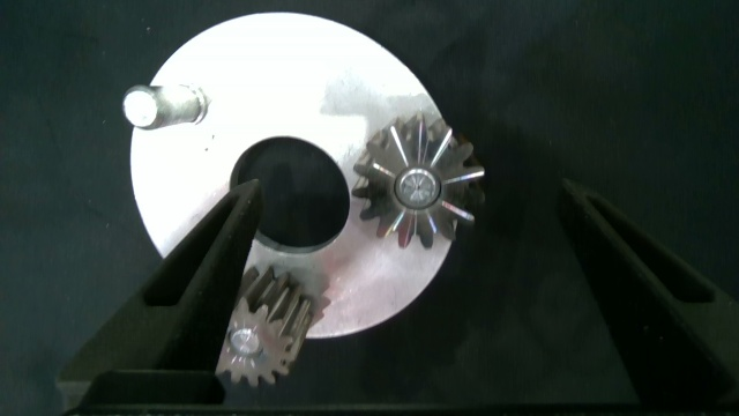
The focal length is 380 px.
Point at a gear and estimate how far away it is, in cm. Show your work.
Position in the image: (413, 184)
Edges: (373, 136), (454, 222)
Span in the image = sqrt((454 - 373)**2 + (222 - 136)**2) = 118 px
Real span ~ 3.7 cm
Distance from the camera = focal length * real span / span in the image = 380 * 3.7 / 118 = 11.9 cm
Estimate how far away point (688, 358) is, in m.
0.069
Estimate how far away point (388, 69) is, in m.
0.134
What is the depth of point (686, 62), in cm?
12.9
